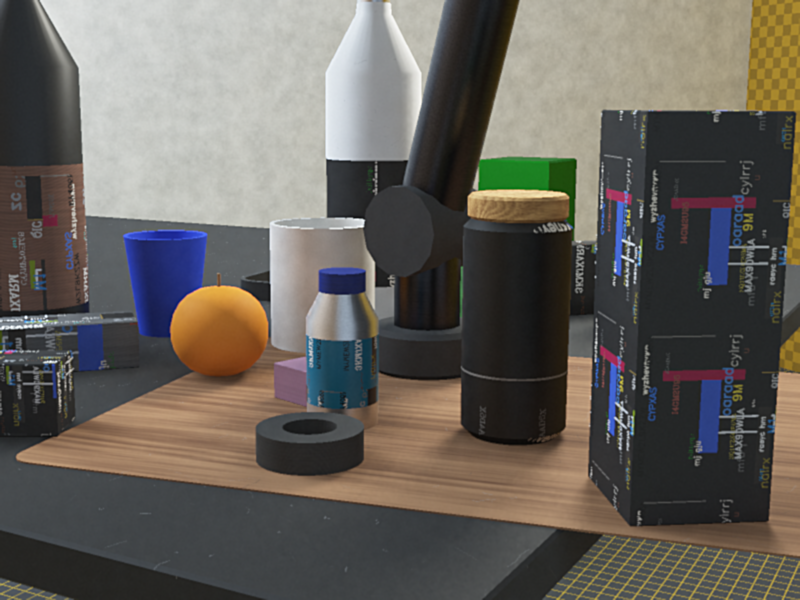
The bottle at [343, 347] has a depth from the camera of 27 inches.
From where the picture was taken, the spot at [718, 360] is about 21 inches away.
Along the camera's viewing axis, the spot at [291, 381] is 30 inches out.
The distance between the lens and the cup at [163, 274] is 38 inches.
